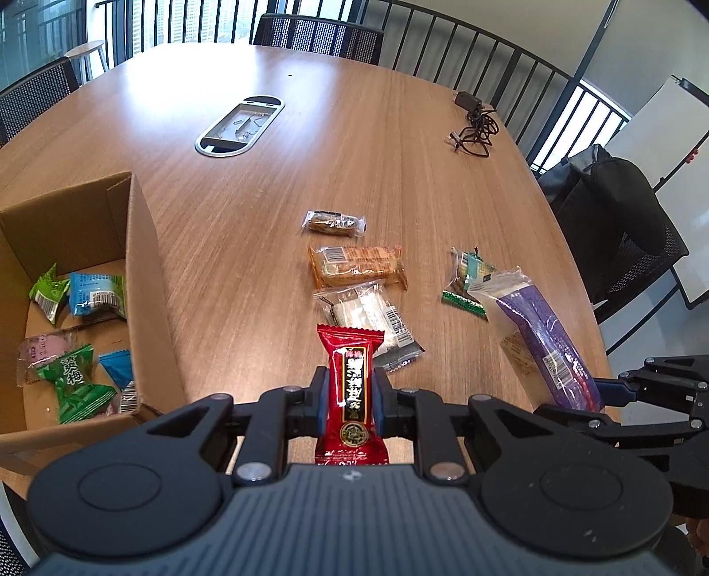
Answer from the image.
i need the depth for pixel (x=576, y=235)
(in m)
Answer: 0.640 metres
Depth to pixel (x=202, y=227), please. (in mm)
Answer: 333 millimetres
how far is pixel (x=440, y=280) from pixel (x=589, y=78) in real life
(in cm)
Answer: 210.2 centimetres
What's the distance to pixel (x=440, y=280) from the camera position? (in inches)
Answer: 14.3 inches
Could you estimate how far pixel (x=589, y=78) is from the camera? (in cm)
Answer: 127.8 centimetres
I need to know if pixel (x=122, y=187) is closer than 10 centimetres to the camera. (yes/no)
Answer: no
